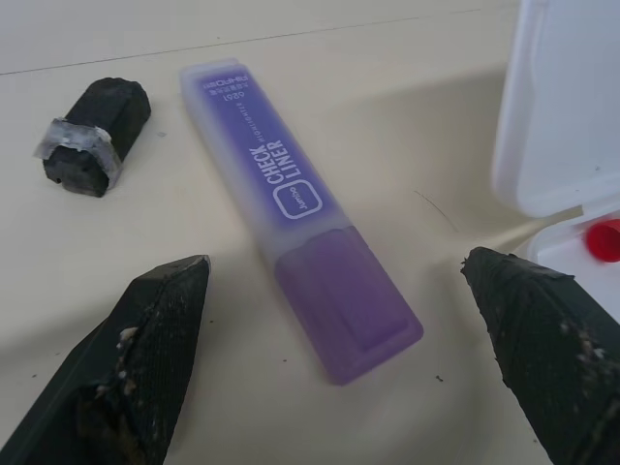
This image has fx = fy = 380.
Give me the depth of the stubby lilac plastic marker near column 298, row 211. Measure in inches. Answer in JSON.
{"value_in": 4.3}

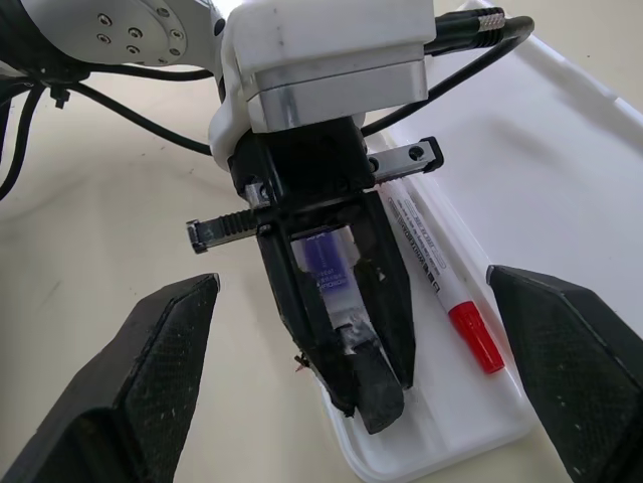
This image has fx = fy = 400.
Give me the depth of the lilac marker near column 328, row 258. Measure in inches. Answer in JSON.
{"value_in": 7.8}

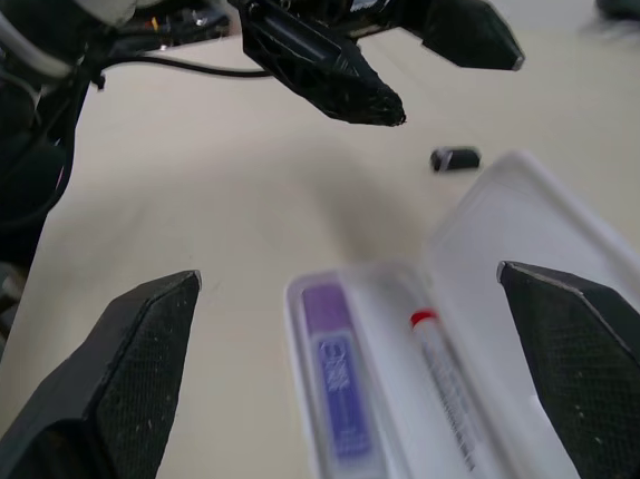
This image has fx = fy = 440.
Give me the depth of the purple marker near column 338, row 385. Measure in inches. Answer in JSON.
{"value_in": 9.1}

